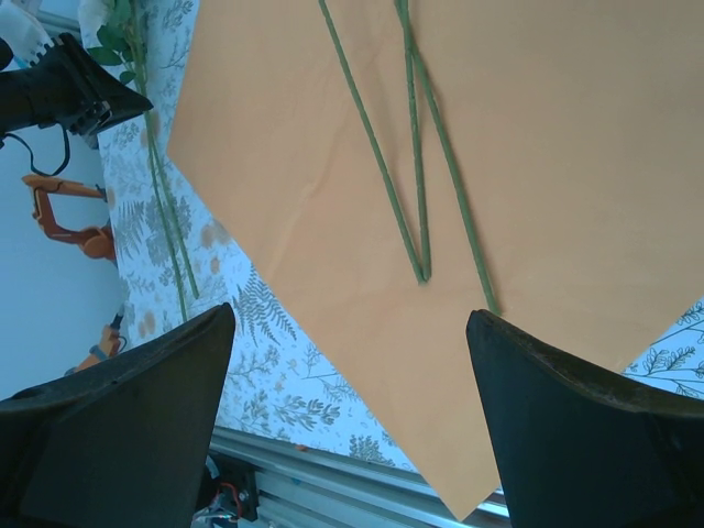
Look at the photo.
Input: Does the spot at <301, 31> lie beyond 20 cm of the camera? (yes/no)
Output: Yes.
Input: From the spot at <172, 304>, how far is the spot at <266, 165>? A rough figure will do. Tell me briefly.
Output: About 30 cm.
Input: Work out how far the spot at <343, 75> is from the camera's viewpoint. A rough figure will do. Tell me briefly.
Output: 37 cm.
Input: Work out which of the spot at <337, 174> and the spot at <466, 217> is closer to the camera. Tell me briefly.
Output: The spot at <466, 217>, I think.
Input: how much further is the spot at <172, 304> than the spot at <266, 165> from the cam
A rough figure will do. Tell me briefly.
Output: About 18 cm.
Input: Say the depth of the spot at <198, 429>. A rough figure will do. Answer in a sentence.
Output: The camera is 12 cm from the spot at <198, 429>.
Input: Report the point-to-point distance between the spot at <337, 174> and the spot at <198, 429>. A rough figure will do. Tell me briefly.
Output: Approximately 29 cm.
